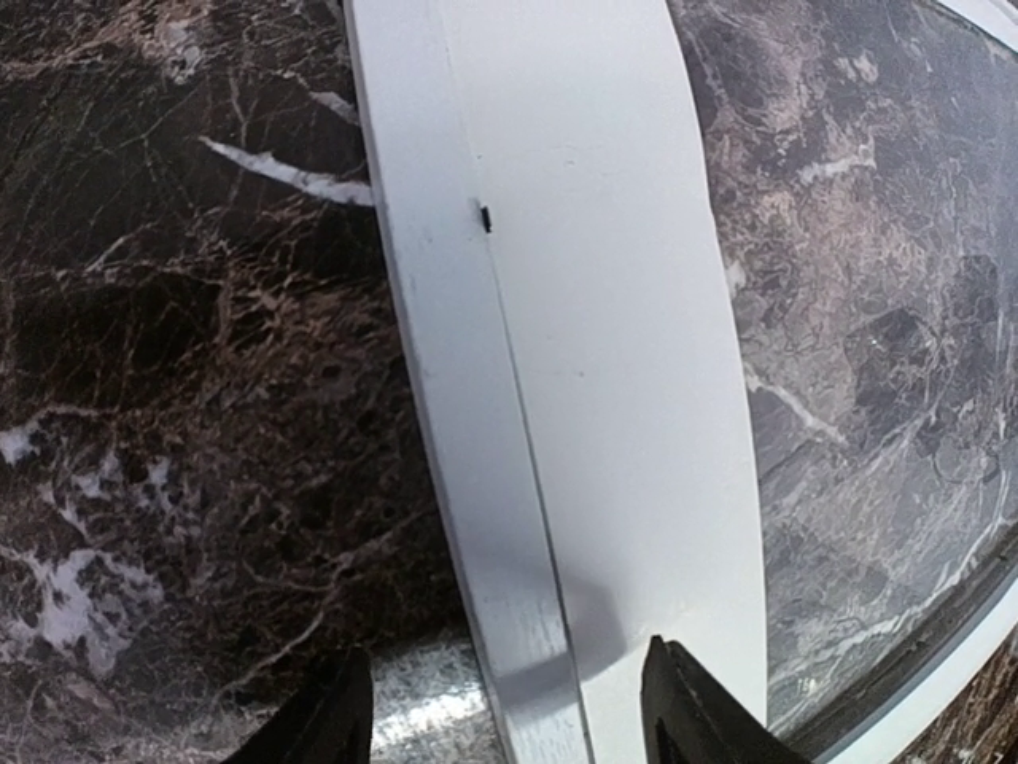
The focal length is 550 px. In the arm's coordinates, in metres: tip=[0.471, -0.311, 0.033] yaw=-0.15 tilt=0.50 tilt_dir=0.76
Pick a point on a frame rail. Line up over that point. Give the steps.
Frame rail: pixel (462, 398)
Going straight down, the gripper lands at: (491, 647)
Error right in the picture ≈ -0.005 m
Error up in the picture ≈ 0.052 m
Picture right, in the arm's axes = (cos(yaw), sin(yaw)) = (cos(-0.15), sin(-0.15)) = (0.989, -0.149)
Picture up, in the arm's axes = (-sin(yaw), cos(yaw)) = (0.149, 0.989)
Move = error right × picture right + error up × picture up = -0.005 × (0.989, -0.149) + 0.052 × (0.149, 0.989) = (0.003, 0.052) m
Target = tip + move = (0.471, -0.311) + (0.003, 0.052) = (0.474, -0.259) m
Distance to move = √(0.003² + 0.052²) = 0.052 m
Lined up before the move (within 0.02 m)? 0.052 ≥ 0.02, so no
